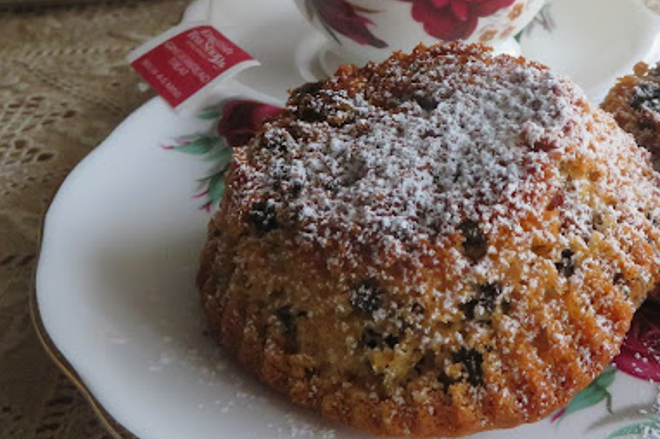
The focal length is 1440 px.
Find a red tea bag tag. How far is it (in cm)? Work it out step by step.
Position in the image: (189, 63)
Opposite edges: (135, 71), (253, 57)
Size in pixels = sqrt((253 - 135)^2 + (71 - 57)^2) = 119 px
Actual size ≈ 2.4 cm
Distance = focal length * actual size / size in pixels = 1440 * 2.4 / 119 = 29.0 cm
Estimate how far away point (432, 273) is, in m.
0.214
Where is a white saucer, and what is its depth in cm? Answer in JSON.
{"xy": [557, 38], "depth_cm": 32.5}
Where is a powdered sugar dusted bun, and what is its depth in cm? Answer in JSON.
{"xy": [434, 244], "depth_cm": 21.5}
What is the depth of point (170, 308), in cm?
23.1
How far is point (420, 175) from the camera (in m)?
0.225
